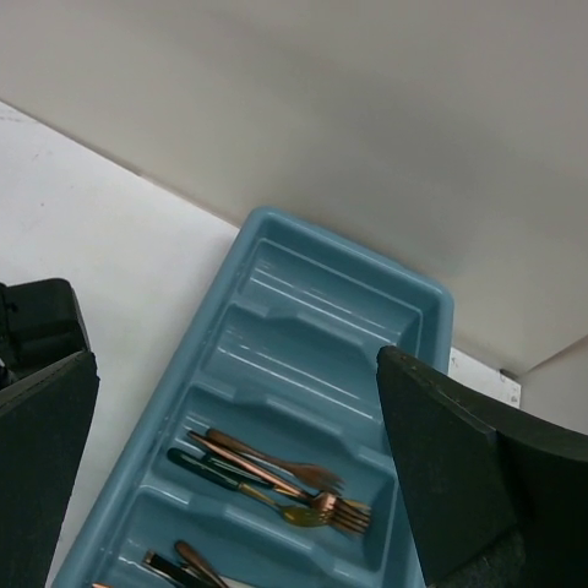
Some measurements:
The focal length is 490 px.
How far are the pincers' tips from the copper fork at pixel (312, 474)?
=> 42 centimeters
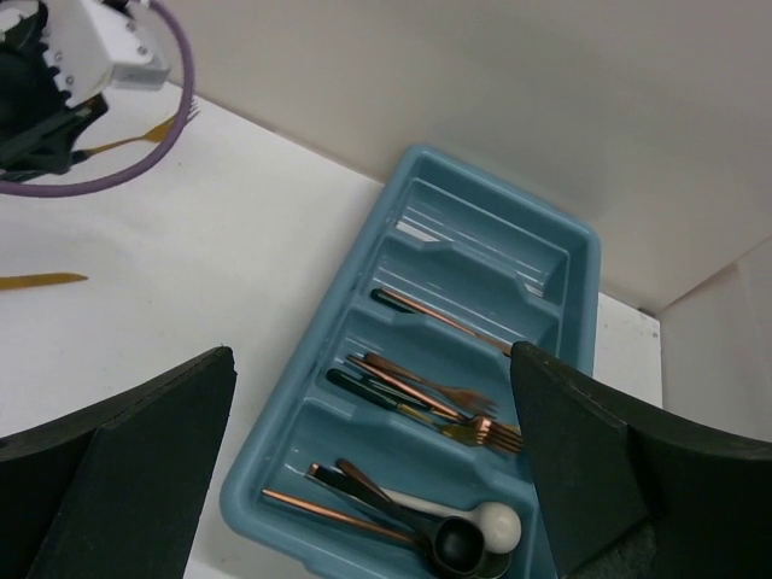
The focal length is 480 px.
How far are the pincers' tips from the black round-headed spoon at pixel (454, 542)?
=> 35 centimeters
